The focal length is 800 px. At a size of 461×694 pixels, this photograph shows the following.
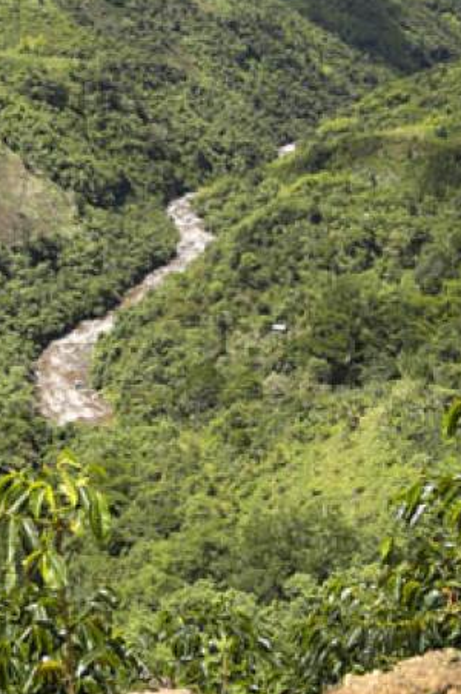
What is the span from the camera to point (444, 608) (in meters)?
7.11

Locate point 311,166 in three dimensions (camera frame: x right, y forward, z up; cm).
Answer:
(776, 7661, 1743)

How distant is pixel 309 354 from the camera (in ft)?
157

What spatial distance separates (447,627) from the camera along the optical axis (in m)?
7.10

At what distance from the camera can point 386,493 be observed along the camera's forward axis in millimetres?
34160

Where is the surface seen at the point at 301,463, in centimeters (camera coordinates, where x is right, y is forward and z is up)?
(340, 4075, -559)

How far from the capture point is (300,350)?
48561 mm

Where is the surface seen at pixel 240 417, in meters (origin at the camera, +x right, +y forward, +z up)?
(0.47, 46.30, -3.88)

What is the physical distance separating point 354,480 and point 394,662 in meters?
30.2

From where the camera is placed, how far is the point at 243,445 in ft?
146

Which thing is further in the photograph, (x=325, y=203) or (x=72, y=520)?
(x=325, y=203)

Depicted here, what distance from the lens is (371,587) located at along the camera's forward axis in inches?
352

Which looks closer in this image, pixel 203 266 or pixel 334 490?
pixel 334 490

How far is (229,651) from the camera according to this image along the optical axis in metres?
7.98

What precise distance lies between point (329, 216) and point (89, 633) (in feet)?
188

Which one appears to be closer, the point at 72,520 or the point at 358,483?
the point at 72,520

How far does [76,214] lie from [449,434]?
72813 mm

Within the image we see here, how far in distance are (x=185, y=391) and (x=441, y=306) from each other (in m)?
16.3

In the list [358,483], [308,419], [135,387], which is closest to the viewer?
[358,483]

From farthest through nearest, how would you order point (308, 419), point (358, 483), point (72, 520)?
point (308, 419) → point (358, 483) → point (72, 520)

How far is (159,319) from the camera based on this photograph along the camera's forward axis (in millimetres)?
60391

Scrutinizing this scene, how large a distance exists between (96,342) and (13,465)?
21.2 m

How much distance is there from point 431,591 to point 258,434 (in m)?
37.5
